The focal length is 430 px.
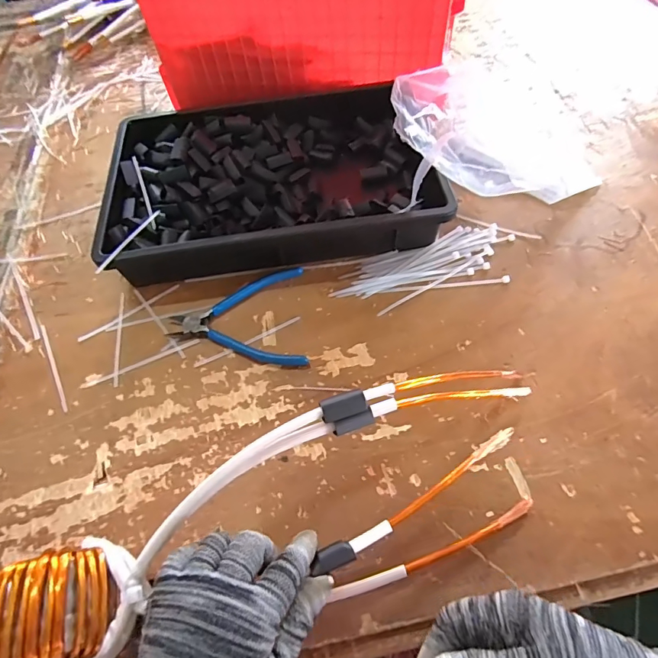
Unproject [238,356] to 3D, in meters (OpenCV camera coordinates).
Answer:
(-0.090, 0.027, 0.431)

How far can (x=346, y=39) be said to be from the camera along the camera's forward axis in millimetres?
520

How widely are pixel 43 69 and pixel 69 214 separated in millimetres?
391

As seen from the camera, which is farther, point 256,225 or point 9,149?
point 9,149

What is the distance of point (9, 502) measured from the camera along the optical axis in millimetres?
369

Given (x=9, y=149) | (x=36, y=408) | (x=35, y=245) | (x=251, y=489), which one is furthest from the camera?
(x=9, y=149)

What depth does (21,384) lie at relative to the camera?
1.408 feet

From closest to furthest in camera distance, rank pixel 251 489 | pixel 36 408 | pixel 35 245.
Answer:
pixel 251 489, pixel 36 408, pixel 35 245

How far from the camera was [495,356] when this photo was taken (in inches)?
16.28

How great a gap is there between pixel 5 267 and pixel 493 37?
0.80 m

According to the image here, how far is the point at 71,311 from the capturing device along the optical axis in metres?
0.47

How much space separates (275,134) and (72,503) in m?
0.46

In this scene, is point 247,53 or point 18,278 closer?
point 18,278

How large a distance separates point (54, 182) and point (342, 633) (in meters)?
0.63

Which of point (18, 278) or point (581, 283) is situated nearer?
point (581, 283)

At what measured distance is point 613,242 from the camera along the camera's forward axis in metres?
0.47

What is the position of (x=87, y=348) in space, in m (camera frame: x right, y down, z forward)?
(-0.249, 0.020, 0.447)

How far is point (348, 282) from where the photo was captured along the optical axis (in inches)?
18.36

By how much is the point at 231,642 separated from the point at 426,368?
26.6 cm

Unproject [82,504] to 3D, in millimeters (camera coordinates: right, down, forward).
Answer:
(-208, 148, 366)

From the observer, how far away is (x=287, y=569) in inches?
10.24

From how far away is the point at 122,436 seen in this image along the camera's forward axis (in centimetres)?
39.4

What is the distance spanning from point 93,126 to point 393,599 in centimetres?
72.4
